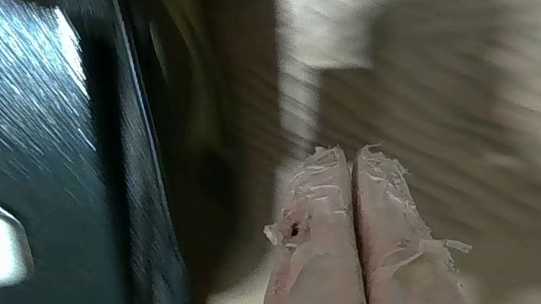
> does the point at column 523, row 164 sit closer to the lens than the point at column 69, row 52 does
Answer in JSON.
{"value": false}
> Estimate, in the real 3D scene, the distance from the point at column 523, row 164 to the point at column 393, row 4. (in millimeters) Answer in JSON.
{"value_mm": 120}
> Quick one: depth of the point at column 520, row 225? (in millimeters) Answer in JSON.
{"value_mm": 302}
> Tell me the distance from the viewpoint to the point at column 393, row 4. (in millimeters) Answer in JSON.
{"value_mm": 275}
